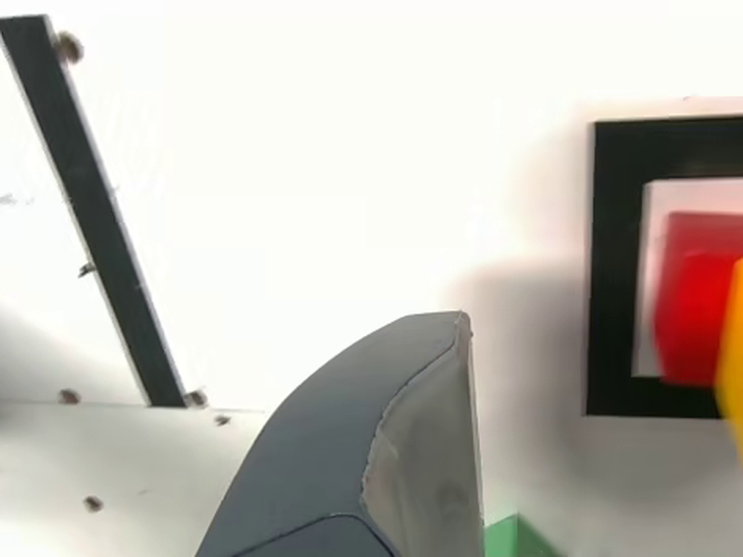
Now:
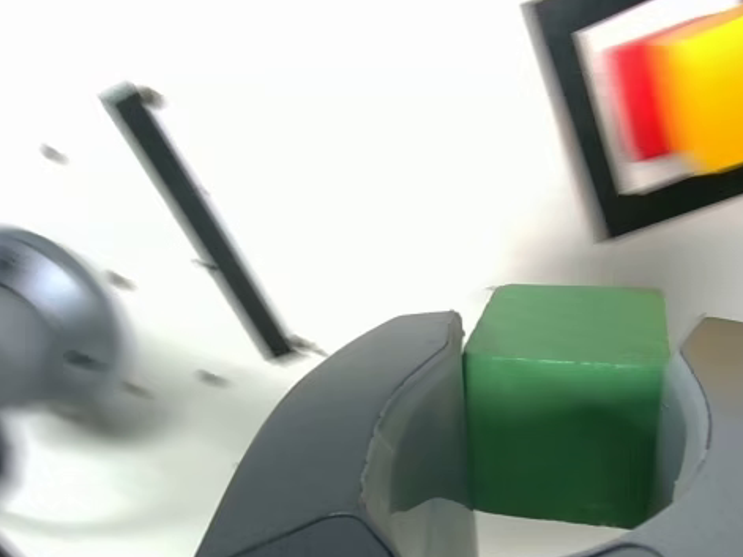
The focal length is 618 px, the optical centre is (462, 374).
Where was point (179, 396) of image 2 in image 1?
[18, 398]
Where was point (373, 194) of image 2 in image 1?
[330, 268]
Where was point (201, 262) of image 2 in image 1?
[86, 266]
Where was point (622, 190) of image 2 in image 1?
[638, 371]
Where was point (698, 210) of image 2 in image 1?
[706, 418]
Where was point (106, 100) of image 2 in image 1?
[1, 25]
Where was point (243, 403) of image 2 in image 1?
[103, 434]
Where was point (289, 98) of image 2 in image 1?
[255, 118]
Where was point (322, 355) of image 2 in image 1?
[215, 417]
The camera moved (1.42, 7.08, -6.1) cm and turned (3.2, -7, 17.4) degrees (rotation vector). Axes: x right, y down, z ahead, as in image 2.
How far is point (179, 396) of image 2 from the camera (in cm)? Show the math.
Same point in image 1: (18, 398)
Lens distortion: small
Without the rotation = (18, 398) rotated by (-3.2, 7, -17.4) degrees = (149, 542)
Shift in y = 542 - 396 = 146 px
Pixels from centre = 542 - 374 = 168 px
Depth = (focal length * move down - pixels from centre * move ahead) / shift = (618 * 7.08 - 168 * (-6.1)) / 146 = (4375.44 - (-1024.8)) / 146 = 5400.24 / 146 = 37.0 cm
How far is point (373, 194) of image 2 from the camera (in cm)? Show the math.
Same point in image 1: (330, 268)
Lens distortion: small
Without the rotation = (330, 268) rotated by (-3.2, 7, -17.4) degrees = (387, 336)
Shift in y = 336 - 194 = 142 px
Pixels from centre = 336 - 374 = -38 px
Depth = (focal length * move down - pixels from centre * move ahead) / shift = (618 * 7.08 - (-38) * (-6.1)) / 142 = (4375.44 - 231.8) / 142 = 4143.64 / 142 = 29.2 cm
